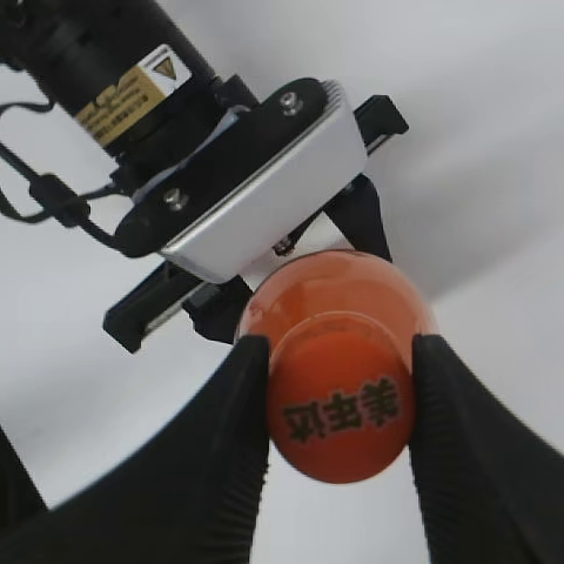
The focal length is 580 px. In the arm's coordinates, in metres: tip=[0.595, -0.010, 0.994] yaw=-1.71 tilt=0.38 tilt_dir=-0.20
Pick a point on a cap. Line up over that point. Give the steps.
Cap: at (340, 411)
Where the gripper would land: (342, 381)
Error right in the picture: about -0.001 m
Error up in the picture: about -0.001 m
Picture right, in the arm's axes = (cos(yaw), sin(yaw)) = (cos(-1.71), sin(-1.71)) = (-0.139, -0.990)
Picture up, in the arm's axes = (-sin(yaw), cos(yaw)) = (0.990, -0.139)
Move = error right * picture right + error up * picture up = -0.001 * (-0.139, -0.990) + (-0.001) * (0.990, -0.139) = (-0.001, 0.001) m
Target = tip + move = (0.595, -0.010) + (-0.001, 0.001) = (0.594, -0.009) m
Distance to move = sqrt((-0.001)^2 + 0.001^2) = 0.001 m
Lined up already (within 0.02 m)? 0.001 < 0.02, so yes
